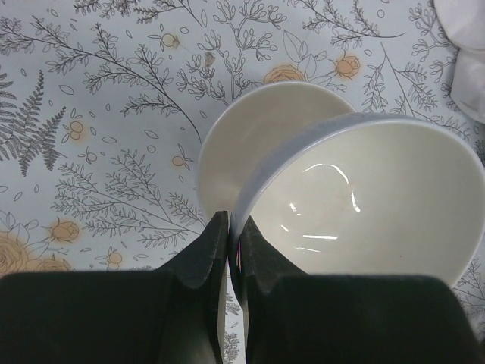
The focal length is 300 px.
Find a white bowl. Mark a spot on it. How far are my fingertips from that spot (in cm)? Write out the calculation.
Where the fingertips would meet: pixel (233, 220), depth: about 14.9 cm
White bowl: pixel (311, 104), depth: about 20.4 cm
Ahead = object depth - fingertip depth = 20.4 - 14.9 = 5.5 cm
Right of the fingertips: about 5.3 cm
Down from the fingertips: about -7.3 cm
Total distance = sqrt(ahead^2 + right^2 + down^2) = sqrt(5.5^2 + 5.3^2 + (-7.3)^2) = 10.6 cm
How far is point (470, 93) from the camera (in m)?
0.245
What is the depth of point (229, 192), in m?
0.203
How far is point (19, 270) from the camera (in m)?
0.238
